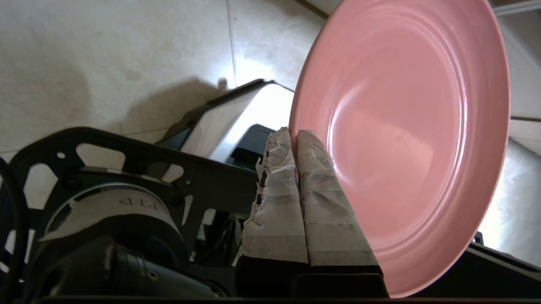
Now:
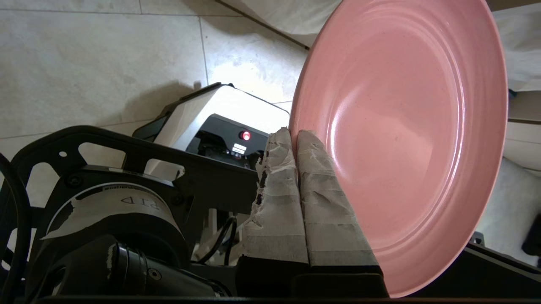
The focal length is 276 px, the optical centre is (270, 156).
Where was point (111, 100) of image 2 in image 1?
[109, 104]
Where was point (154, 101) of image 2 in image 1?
[166, 104]
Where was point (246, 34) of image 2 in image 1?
[284, 16]
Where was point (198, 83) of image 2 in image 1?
[223, 81]
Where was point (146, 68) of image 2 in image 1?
[155, 60]
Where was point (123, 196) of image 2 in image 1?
on the gripper
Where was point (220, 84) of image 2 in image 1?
[264, 81]
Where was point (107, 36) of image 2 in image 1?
[103, 14]
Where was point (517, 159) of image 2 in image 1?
out of view
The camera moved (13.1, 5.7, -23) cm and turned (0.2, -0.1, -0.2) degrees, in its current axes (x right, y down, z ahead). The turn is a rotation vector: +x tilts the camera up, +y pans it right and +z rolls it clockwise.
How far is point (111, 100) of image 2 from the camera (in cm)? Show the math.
Same point in image 1: (109, 104)
Lens distortion: small
Corrected for the turn = (109, 104) rotated by (-0.2, 0.1, 0.2) degrees = (110, 104)
Disparity in y = 104 - 100 = 4 px, too small to triangulate
Estimated depth ≈ 86.1 cm
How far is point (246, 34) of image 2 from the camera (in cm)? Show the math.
Same point in image 1: (284, 16)
Lens distortion: small
Corrected for the turn = (284, 16) rotated by (-0.2, 0.1, 0.2) degrees = (285, 17)
Disparity in x = 285 - 246 = 39 px
Pixels from centre = 285 - 270 = 15 px
Depth = (focal length · move right - pixels from centre · move ahead) / disparity = (276 · 13.1 - 15 · (-23)) / 39 = (3615.6 - (-345)) / 39 = 3960.6 / 39 = 101.6 cm
